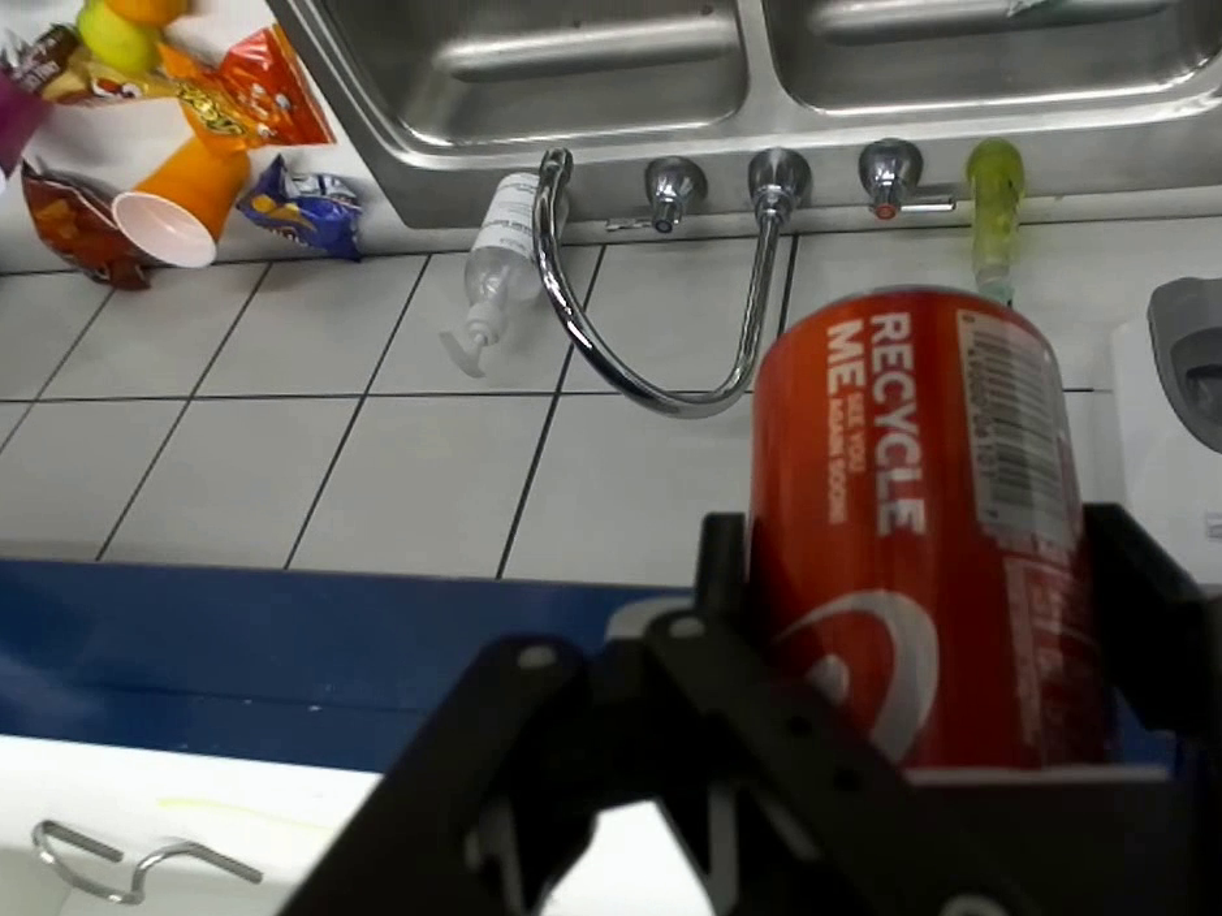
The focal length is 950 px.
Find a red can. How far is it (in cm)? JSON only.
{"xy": [916, 502], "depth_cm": 13.8}
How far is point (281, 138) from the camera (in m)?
0.905
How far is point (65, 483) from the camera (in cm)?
93.3
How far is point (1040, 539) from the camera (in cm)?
13.9
